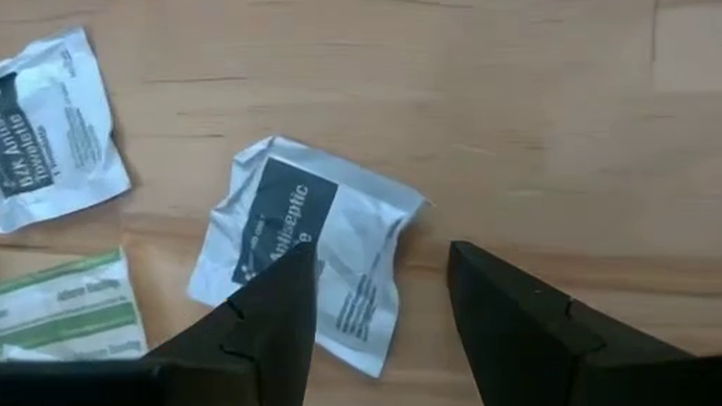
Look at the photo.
Should someone push the white printed sachet near 31,113 leftward, as the camera sees it, to bring it within the gripper's reach?
no
If a wipe transition reveals the image starting from the right edge, is the gripper revealed after or before the green-white strip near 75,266?
before
Sweeping upward from the bottom border of the picture, would the green-white strip be reached after the white printed sachet near 31,113?
no
